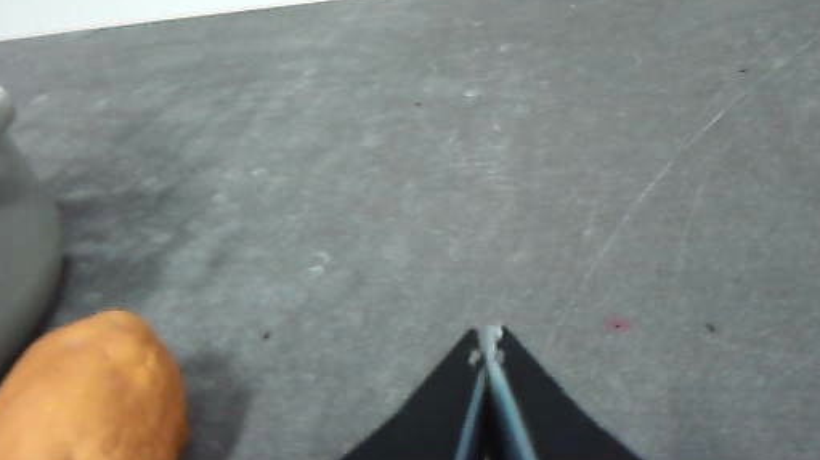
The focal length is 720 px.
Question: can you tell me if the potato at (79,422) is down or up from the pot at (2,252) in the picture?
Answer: Down.

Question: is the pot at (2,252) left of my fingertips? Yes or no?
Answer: Yes.

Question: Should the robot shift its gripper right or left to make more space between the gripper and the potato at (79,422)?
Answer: Right.

